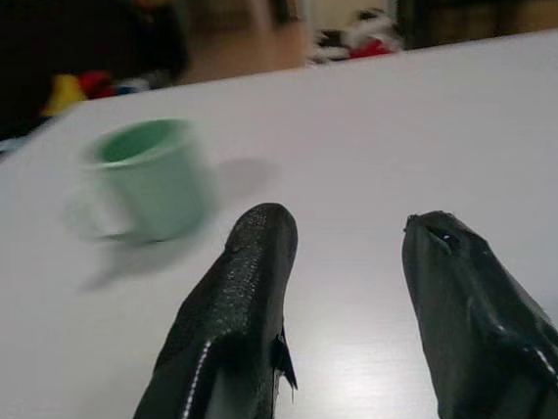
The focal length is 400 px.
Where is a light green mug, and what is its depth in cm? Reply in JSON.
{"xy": [144, 162], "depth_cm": 30.1}
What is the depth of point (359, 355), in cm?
22.3
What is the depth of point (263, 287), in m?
0.067
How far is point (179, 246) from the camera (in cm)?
32.8
